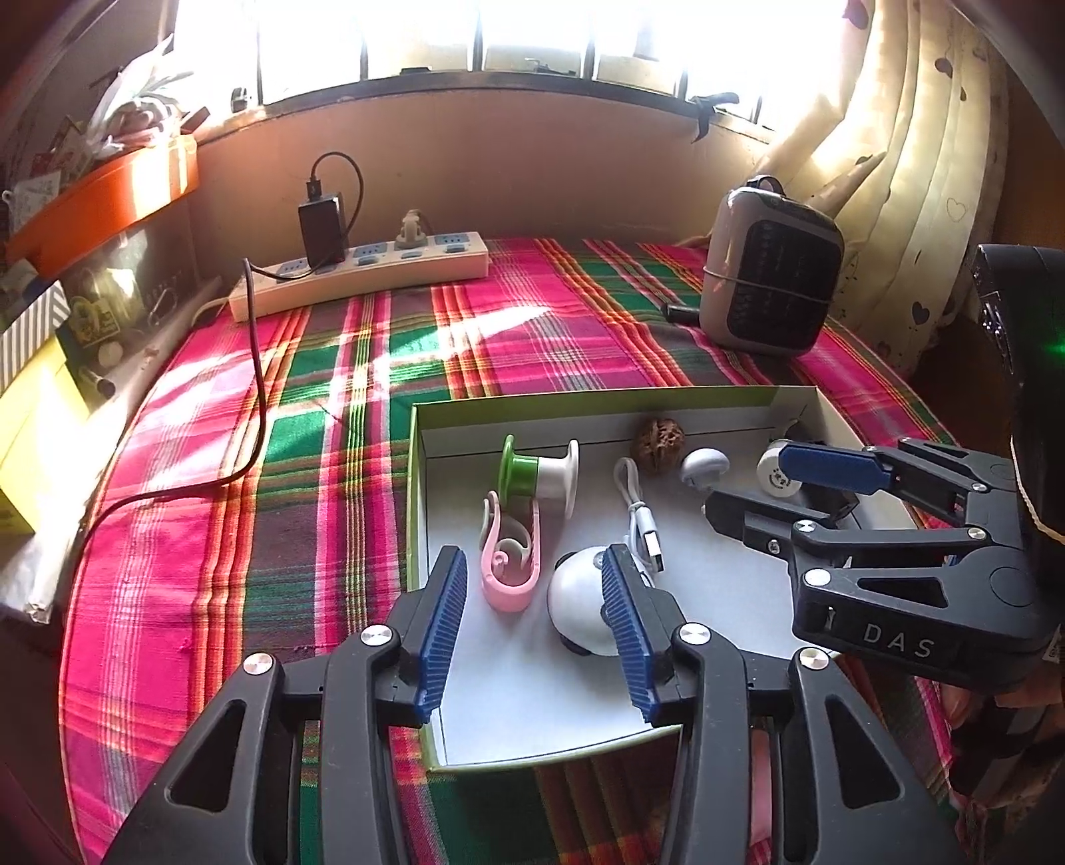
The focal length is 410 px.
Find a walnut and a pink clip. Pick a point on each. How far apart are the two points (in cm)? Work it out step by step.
Walnut: pixel (657, 444), depth ≈ 18.6 cm
Pink clip: pixel (510, 559), depth ≈ 15.1 cm
Gap in the image plane ≈ 8.0 cm
Depth gap = 18.6 − 15.1 = 3.5 cm
Distance = √(gap in the image plane² + depth gap²) = √(8.0² + 3.5²) = 8.7 cm
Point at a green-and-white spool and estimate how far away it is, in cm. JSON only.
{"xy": [540, 473], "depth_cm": 16.6}
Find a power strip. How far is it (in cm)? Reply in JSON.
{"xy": [360, 270], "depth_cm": 31.6}
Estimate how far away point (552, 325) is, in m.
0.299
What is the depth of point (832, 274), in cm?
23.5
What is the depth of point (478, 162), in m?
0.409
